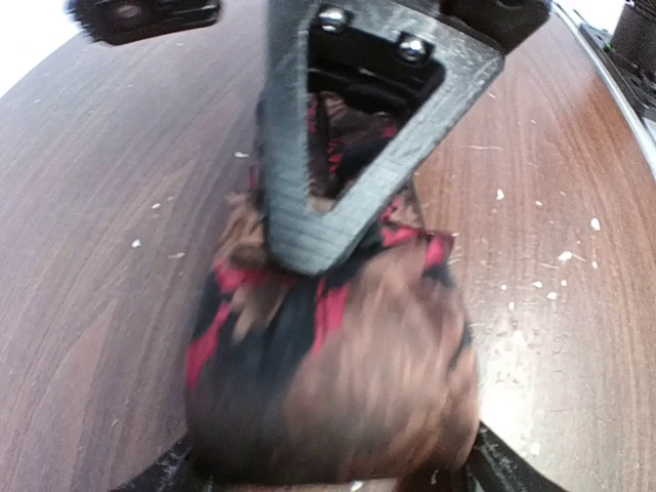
Does pixel 170,470 fall at a range of less than 2 cm from the camera? True or false?
false
At what distance from the camera does pixel 250,98 appear?
19.2 cm
In terms of distance from the camera, does pixel 192,330 exceed pixel 613,84? True or false?
false
Which object lies further away from the lens, pixel 368,64 or pixel 560,62?
pixel 560,62
